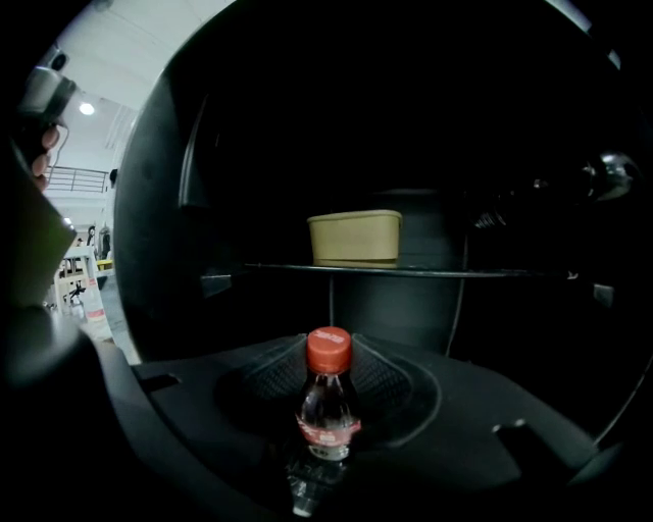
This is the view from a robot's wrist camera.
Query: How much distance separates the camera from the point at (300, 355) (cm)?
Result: 9
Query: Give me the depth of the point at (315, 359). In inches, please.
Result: 3
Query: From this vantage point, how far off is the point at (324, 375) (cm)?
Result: 9
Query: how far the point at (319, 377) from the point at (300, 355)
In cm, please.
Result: 2
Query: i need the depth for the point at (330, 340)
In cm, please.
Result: 10
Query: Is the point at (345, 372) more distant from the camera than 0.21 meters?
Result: No.
